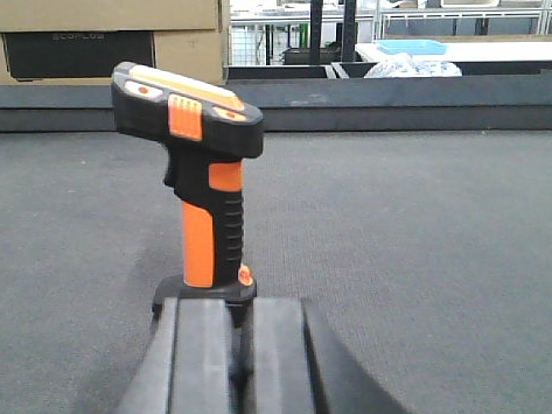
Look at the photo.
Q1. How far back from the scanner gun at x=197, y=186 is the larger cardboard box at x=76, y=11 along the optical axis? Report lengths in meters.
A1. The gap is 0.526 m.

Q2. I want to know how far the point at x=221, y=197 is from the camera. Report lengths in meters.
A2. I'd say 0.395 m.

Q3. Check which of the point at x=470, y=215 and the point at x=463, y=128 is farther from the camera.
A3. The more distant is the point at x=463, y=128.

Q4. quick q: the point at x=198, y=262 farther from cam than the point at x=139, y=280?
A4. no

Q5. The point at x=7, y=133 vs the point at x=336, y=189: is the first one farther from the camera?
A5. yes

